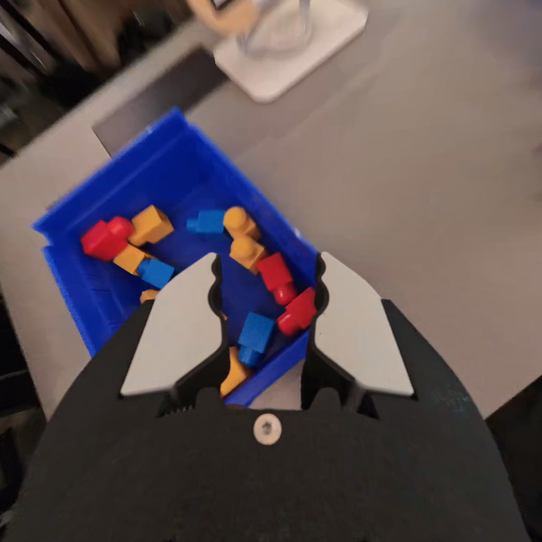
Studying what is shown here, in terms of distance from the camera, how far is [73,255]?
0.868ft

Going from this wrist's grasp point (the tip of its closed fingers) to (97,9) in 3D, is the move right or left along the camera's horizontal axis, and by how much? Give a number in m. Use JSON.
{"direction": "left", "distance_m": 0.736}

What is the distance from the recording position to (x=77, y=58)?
1035 millimetres

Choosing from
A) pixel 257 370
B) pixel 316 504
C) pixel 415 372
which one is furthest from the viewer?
pixel 257 370

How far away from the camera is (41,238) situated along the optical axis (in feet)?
1.250

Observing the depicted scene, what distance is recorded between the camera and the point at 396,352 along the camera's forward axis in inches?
2.75

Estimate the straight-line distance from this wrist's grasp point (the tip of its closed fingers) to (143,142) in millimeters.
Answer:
231

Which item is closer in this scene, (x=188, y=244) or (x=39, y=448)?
(x=39, y=448)

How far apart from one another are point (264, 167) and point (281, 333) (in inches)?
9.45

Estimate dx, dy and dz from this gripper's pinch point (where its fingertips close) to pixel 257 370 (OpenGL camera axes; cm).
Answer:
(-1.5, -12.3, -11.6)

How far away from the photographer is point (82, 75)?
50.22 inches

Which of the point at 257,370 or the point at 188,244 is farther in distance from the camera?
the point at 188,244

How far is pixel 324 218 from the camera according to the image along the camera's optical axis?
0.998 ft

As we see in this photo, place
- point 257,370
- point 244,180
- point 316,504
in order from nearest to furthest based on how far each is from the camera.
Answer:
point 316,504 → point 244,180 → point 257,370

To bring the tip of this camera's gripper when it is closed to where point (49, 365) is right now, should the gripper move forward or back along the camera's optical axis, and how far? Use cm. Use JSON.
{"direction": "forward", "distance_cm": 18.2}

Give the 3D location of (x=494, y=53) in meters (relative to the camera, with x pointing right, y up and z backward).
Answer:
(0.309, 0.301, -0.315)

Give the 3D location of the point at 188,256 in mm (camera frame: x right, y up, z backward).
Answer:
(-118, 21, -324)

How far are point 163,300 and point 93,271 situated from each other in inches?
9.88

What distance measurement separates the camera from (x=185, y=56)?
16.60 inches

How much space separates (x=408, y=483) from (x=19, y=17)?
2.691m

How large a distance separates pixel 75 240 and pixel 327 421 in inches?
13.91

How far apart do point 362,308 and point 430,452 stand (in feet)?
0.148

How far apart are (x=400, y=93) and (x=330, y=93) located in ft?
0.328

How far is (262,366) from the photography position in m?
0.244

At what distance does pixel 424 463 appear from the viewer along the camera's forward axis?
0.145ft

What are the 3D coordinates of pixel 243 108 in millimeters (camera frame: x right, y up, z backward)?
(-45, 265, -371)
